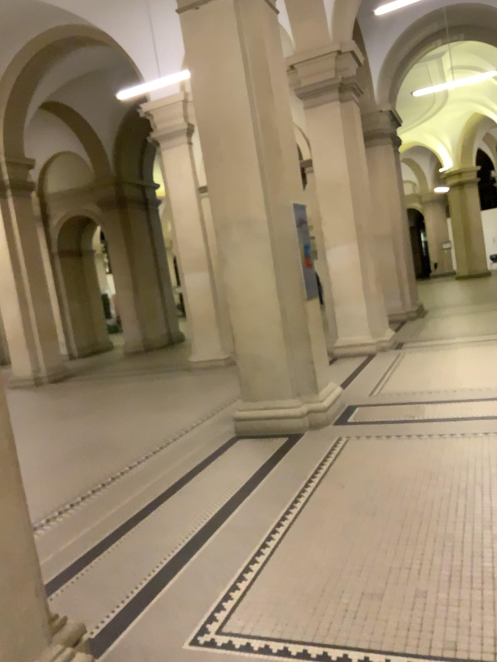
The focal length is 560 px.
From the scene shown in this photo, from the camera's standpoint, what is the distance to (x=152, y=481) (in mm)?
4414

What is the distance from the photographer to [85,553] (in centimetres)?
320

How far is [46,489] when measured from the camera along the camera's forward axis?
452 centimetres

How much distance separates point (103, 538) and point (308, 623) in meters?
1.61

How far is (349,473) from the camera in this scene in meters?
3.83

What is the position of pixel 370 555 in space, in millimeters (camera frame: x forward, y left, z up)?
(2727, -603, -1140)

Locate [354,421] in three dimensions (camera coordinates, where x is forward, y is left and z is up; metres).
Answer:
(4.98, -0.96, -0.88)

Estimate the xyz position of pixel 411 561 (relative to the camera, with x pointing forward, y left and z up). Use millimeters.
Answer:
(2621, -775, -1121)

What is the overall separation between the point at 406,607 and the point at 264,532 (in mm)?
1027

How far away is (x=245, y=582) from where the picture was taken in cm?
265

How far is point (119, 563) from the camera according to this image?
3039 millimetres

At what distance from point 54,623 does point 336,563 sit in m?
1.31

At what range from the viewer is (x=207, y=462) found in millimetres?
4629

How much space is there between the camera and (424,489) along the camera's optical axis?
11.2ft

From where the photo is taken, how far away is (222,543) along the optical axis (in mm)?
3094
